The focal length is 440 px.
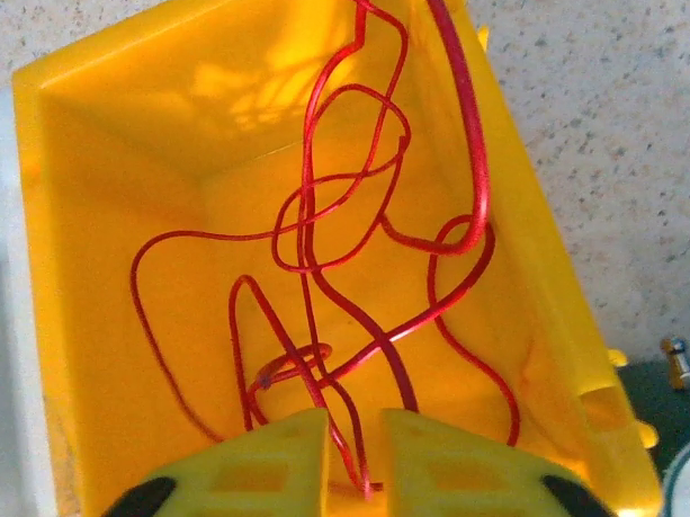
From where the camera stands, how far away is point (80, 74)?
12.5 centimetres

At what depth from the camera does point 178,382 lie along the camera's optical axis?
0.474ft

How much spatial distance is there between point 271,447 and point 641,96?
169mm

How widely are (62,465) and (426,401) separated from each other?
0.110m

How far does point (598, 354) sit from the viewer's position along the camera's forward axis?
0.077 m

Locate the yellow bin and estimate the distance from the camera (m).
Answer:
[111, 127], 0.145 m

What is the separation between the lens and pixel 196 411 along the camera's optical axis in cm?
14.9

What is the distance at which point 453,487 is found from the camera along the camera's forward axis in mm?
71

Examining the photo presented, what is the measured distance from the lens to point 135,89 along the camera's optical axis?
134mm

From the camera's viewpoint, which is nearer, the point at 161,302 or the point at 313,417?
the point at 313,417

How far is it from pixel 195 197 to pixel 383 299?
0.088 m

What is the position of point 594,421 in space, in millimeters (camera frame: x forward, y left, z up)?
(76, -44, -29)

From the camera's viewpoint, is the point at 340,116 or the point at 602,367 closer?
the point at 602,367

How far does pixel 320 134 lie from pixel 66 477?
0.141 meters

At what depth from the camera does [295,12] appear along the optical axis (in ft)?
0.404

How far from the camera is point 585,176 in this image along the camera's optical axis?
0.156m

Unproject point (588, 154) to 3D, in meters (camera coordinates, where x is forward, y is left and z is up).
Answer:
(0.157, -0.087, 0.037)

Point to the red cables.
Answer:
(478, 189)

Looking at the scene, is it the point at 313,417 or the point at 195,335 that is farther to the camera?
the point at 195,335
